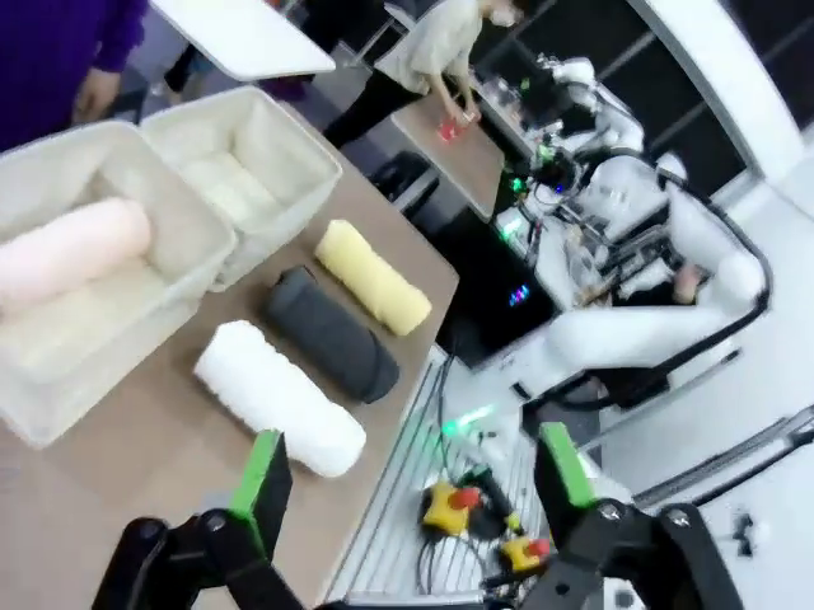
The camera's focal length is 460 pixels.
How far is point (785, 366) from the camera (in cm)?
204.1
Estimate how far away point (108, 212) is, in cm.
41.5
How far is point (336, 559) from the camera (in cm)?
47.8
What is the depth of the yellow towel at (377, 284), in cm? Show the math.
Physical size ≈ 21.2 cm
Endpoints: (324, 234), (418, 324)
Apparent size = √((418 - 324)² + (324 - 234)²) = 130 px
Distance = focal length · physical size / apparent size = 460 · 21.2 / 130 = 75.0 cm
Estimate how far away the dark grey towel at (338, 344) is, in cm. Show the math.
Physical size ≈ 20.5 cm
Endpoints: (275, 284), (387, 392)
Apparent size = √((387 - 275)² + (392 - 284)²) = 156 px
Distance = focal length · physical size / apparent size = 460 · 20.5 / 156 = 60.4 cm
